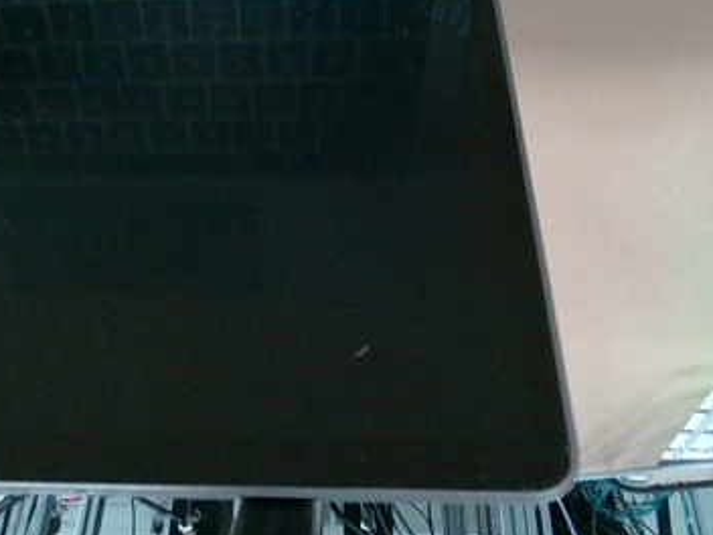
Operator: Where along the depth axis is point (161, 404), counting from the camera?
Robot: 0.149 m.
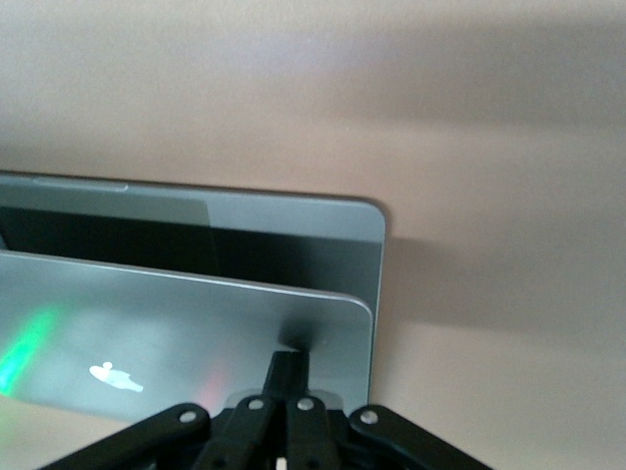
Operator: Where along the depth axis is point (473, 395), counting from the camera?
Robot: 0.225 m.
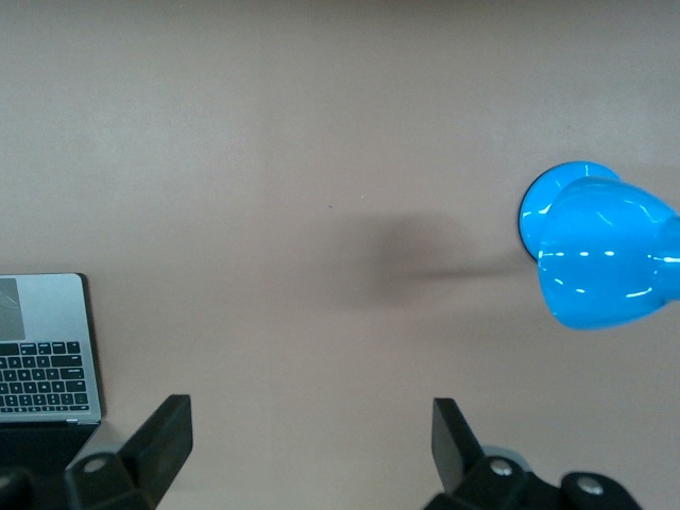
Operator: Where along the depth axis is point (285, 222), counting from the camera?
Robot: 0.527 m.
